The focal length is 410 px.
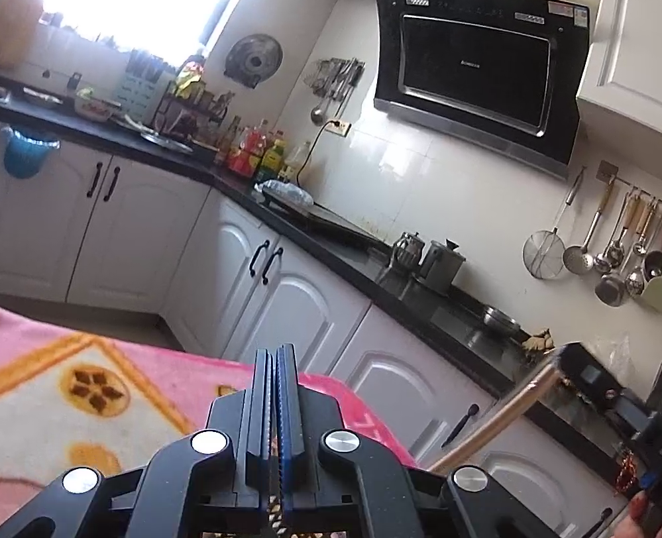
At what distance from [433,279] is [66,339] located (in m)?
1.119

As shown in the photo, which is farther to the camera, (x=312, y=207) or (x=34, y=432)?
(x=312, y=207)

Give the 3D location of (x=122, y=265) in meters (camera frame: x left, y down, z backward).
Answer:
(0.763, -0.013, -1.369)

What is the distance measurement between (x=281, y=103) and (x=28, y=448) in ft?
6.925

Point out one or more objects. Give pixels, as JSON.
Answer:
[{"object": "wall rack", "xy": [626, 248]}, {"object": "black counter", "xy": [334, 236]}]

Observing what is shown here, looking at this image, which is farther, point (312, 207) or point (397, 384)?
point (312, 207)

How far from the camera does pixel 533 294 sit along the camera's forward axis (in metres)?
1.255

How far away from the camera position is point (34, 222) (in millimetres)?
1053

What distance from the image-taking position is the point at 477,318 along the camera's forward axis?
127.6 centimetres

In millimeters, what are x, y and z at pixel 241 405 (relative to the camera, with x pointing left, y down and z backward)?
(21, 32, -92)

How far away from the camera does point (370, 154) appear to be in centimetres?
175.8

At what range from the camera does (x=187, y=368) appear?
0.571 meters

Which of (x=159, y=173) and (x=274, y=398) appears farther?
(x=159, y=173)

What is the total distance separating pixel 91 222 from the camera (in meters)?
1.205

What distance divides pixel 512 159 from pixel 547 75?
356mm

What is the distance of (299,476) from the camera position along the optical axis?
0.070 meters

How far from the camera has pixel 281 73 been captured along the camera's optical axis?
6.600 feet

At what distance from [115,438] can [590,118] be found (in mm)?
1379
